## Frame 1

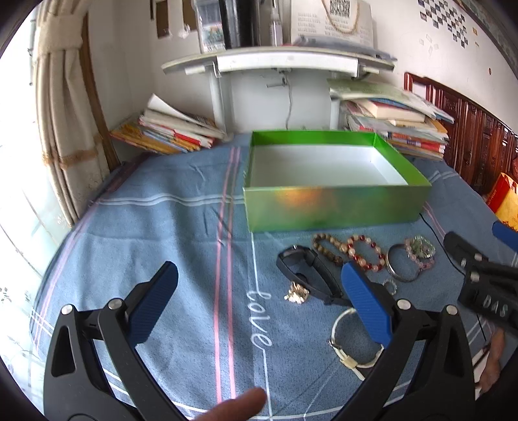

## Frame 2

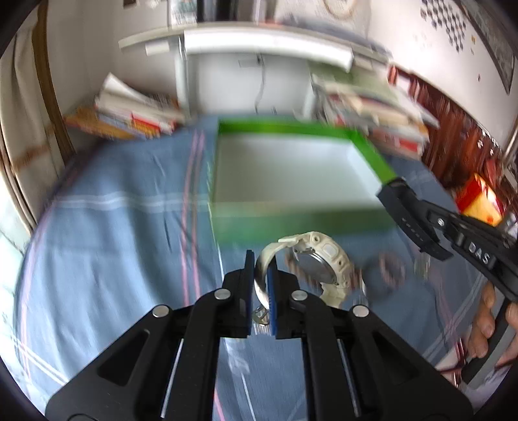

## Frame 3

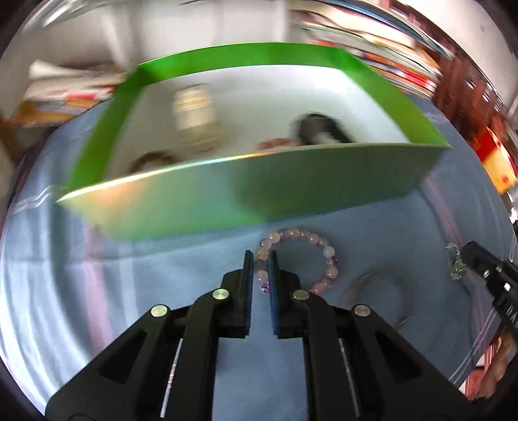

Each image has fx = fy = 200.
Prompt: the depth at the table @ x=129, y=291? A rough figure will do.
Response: approx. 12 centimeters

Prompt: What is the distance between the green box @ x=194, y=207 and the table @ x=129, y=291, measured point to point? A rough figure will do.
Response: approx. 9 centimeters

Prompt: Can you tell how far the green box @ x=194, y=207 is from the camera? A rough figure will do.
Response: approx. 11 centimeters

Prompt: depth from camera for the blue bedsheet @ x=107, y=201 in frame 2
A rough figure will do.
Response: approx. 27 centimeters

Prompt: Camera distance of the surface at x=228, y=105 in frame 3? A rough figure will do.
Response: approx. 22 centimeters

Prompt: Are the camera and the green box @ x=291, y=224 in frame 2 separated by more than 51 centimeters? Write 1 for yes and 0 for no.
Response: 0

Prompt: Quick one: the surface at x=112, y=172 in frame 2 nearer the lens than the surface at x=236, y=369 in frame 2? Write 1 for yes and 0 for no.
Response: 0

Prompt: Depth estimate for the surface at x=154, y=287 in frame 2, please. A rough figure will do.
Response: approx. 20 centimeters

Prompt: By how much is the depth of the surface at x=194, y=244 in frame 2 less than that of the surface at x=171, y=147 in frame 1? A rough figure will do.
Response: 24 centimeters

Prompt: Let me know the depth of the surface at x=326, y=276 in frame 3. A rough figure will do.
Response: approx. 13 centimeters

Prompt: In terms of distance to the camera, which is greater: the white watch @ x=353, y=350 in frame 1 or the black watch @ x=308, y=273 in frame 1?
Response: the black watch

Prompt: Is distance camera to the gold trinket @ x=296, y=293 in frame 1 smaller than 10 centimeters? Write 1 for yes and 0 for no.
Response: 0

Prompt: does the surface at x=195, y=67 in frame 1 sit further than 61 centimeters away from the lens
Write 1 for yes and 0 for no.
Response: 0

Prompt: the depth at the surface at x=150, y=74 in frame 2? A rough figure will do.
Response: approx. 40 centimeters

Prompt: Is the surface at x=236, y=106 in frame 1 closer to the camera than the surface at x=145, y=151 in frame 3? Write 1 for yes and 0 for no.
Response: 0

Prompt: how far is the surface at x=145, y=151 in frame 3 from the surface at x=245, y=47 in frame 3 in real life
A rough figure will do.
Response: approx. 17 centimeters

